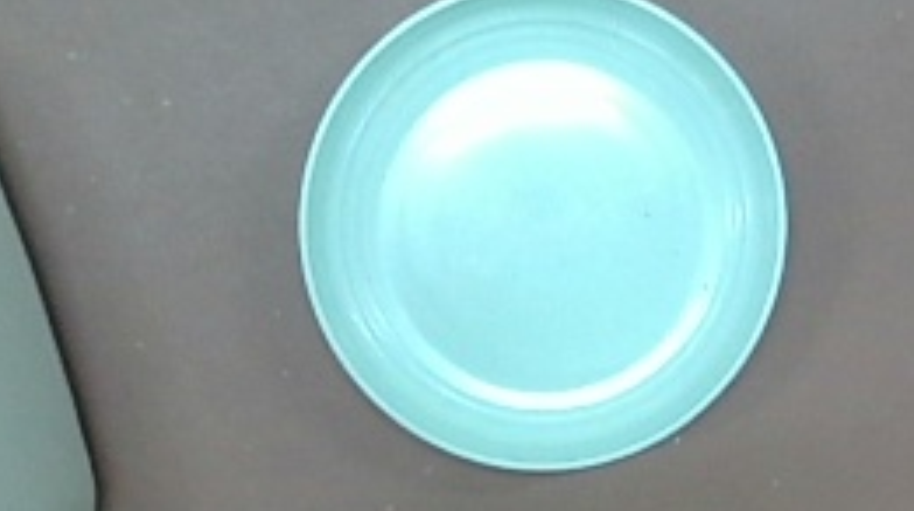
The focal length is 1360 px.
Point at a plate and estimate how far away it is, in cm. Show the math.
Location: (544, 211)
Edge pixels: (302, 225), (786, 225)
Span in the image = 786 − 302 = 484 px
Physical span ≈ 19.8 cm
Depth = focal length × physical span / span in the image = 1360 × 19.8 / 484 = 55.6 cm
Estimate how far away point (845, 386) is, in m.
0.594
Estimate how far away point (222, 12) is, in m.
0.557
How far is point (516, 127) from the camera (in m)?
0.561
